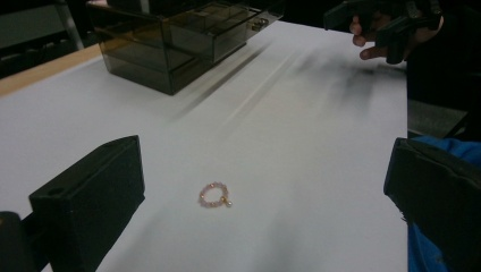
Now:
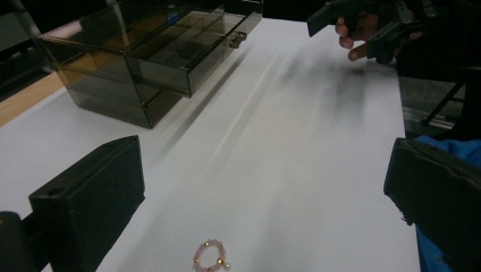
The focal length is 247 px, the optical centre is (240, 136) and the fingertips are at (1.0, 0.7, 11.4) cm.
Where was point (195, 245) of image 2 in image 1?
[202, 185]
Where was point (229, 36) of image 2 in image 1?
[253, 19]
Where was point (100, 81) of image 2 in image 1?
[134, 47]
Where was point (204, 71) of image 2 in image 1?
[227, 48]
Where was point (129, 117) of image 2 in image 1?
[154, 83]
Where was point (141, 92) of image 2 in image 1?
[169, 58]
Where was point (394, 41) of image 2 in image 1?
[401, 33]
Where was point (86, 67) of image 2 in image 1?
[124, 33]
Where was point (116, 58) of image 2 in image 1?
[152, 26]
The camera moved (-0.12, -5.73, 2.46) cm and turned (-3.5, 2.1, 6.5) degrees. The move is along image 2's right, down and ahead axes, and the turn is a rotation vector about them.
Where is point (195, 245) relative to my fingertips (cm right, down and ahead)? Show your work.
Same point in image 1: (202, 185)
Lens distortion: small
Without the rotation = (202, 185) rotated by (3.5, -2.1, -6.5) degrees = (198, 174)
Disparity in y = 174 - 245 = -71 px
Pixels from centre = 174 - 136 = 38 px
Depth = (focal length * move down - pixels from centre * move ahead) / disparity = (247 * (-5.73) - 38 * 2.46) / (-71) = (-1415.31 - 93.48) / (-71) = -1508.79 / (-71) = 21.3 cm
Right of the camera = (x - centre x) * depth / focal length = (195 - 240) * 21.3 / 247 = -3.9 cm
Down from the camera = (y - centre y) * depth / focal length = (245 - 136) * 21.3 / 247 = 9.4 cm
From the fingertips = (right, down, depth) - fingertips = (-3.9, 9.4, 21.3) - (1.0, 0.7, 11.4) = (-4.9, 8.7, 9.9) cm
Between the fingers? no
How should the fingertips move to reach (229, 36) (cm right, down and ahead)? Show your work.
Same point in image 1: (253, 19)
Lens distortion: small
Without the rotation = (253, 19) rotated by (3.5, -2.1, -6.5) degrees = (230, 0)
Disparity in y = 0 - 36 = -36 px
Pixels from centre = 0 - 136 = -136 px
Depth = (focal length * move down - pixels from centre * move ahead) / disparity = (247 * (-5.73) - (-136) * 2.46) / (-36) = (-1415.31 - (-334.56)) / (-36) = -1080.75 / (-36) = 30.0 cm
Right of the camera = (x - centre x) * depth / focal length = (229 - 240) * 30.0 / 247 = -1.3 cm
Down from the camera = (y - centre y) * depth / focal length = (36 - 136) * 30.0 / 247 = -12.1 cm
From the fingertips = (right, down, depth) - fingertips = (-1.3, -12.1, 30.0) - (1.0, 0.7, 11.4) = (-2.3, -12.8, 18.6) cm
Between the fingers? no
